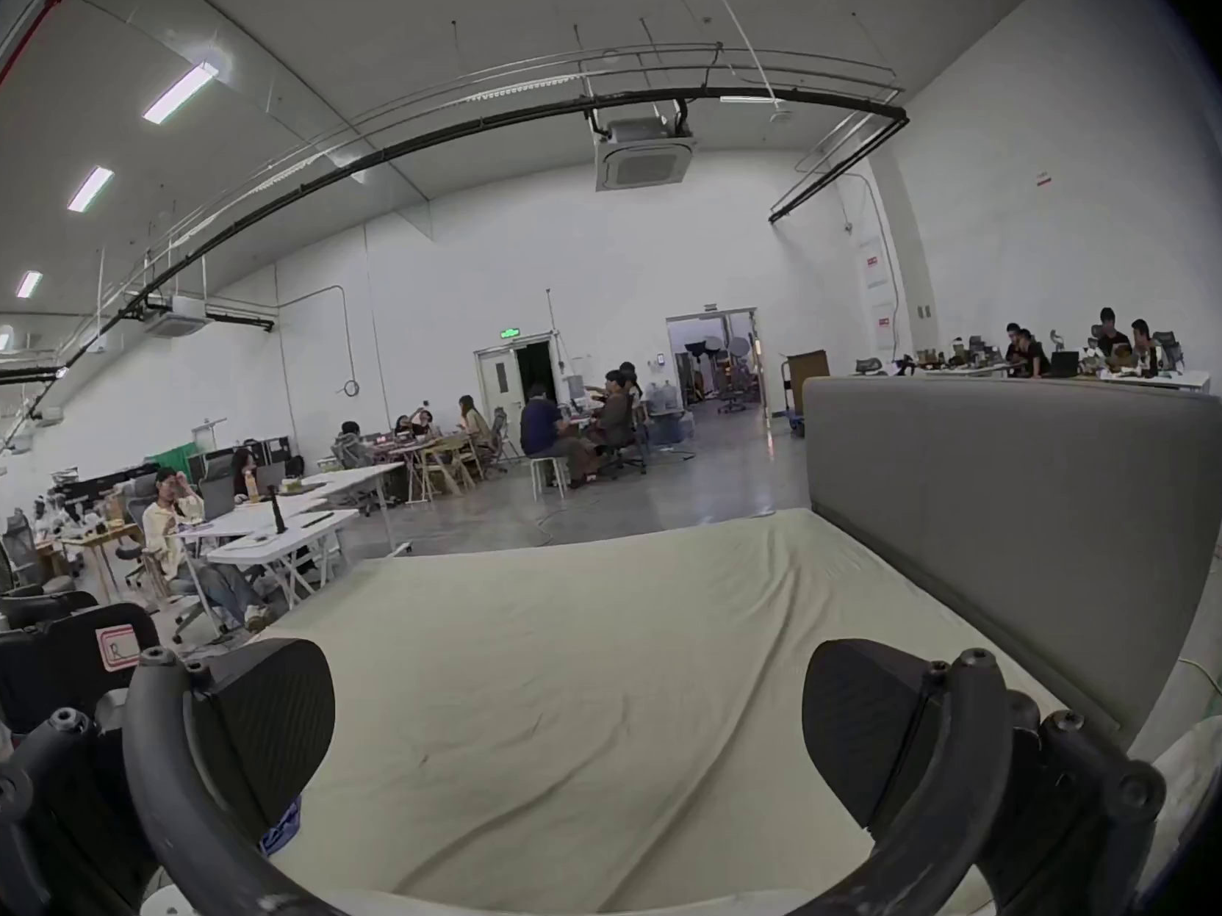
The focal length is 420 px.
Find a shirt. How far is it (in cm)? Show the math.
Position in the image: (539, 413)
Endpoints: (540, 397), (540, 451)
Apparent size = 451 - 397 = 54 px
Actual size ≈ 55.6 cm
Distance from the camera = focal length · actual size / apparent size = 420 · 55.6 / 54 = 432.4 cm
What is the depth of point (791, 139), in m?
5.67
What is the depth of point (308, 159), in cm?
317.4
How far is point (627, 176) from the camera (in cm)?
390.0
